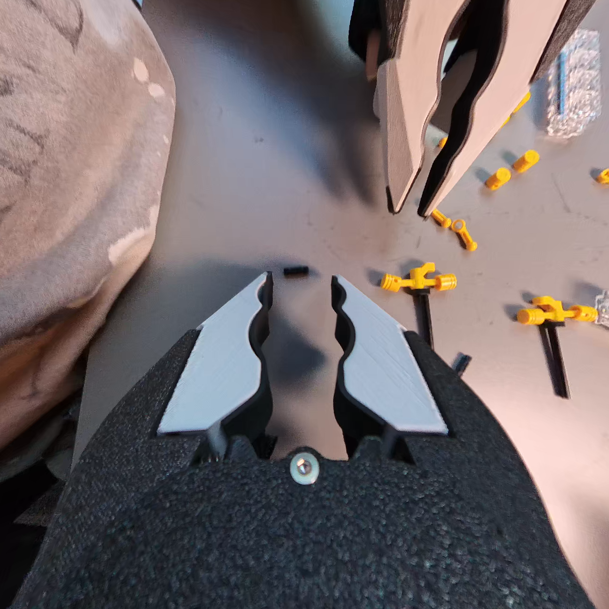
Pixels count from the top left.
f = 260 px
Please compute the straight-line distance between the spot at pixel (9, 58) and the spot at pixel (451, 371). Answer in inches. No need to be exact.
The distance from the spot at pixel (9, 58) to the spot at pixel (451, 371) is 7 in.
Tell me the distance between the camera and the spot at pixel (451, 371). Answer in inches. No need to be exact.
The distance from the camera to the spot at pixel (451, 371) is 3 in.
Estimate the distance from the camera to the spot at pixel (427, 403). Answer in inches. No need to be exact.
The distance from the camera to the spot at pixel (427, 403) is 3 in.
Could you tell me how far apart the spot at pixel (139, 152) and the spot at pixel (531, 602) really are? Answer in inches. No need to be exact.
Measured in 3D, the distance from the spot at pixel (139, 152) to the spot at pixel (531, 602) is 8 in.
